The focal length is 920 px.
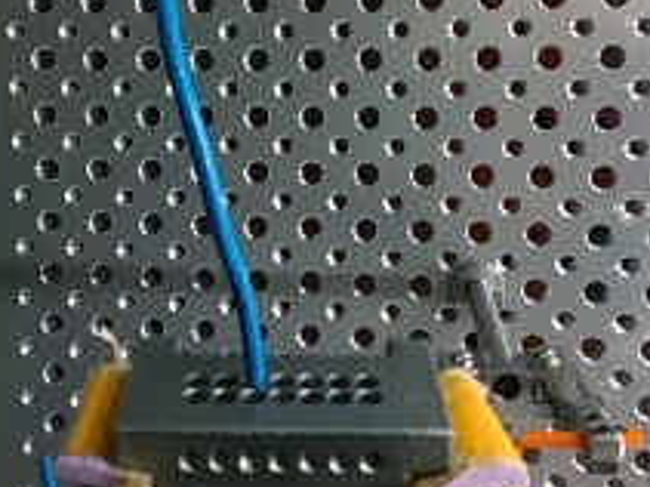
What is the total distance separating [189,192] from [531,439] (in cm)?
19.5

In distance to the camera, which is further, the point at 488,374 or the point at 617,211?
the point at 617,211

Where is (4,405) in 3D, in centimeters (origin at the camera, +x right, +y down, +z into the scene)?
(-12.7, 6.4, 36.1)

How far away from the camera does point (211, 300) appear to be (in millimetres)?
346

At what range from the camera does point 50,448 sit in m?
0.36

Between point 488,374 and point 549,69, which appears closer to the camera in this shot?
point 488,374

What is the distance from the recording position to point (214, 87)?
1.096 feet

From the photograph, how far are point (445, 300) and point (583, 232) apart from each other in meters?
0.05

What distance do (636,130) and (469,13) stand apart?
69 mm

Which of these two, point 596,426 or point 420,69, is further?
point 420,69

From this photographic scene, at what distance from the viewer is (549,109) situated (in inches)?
12.88

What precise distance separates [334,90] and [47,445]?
0.586 feet

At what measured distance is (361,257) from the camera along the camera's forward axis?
337 millimetres

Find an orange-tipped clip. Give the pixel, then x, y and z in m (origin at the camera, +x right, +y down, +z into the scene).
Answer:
[525,389], at (0.045, 0.033, 0.213)

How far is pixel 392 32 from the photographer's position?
32.6cm

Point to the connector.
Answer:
[284,405]

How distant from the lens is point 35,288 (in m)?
0.35

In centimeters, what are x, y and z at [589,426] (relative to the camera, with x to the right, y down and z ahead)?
(4.8, 3.4, 17.3)

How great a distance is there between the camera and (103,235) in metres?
0.35
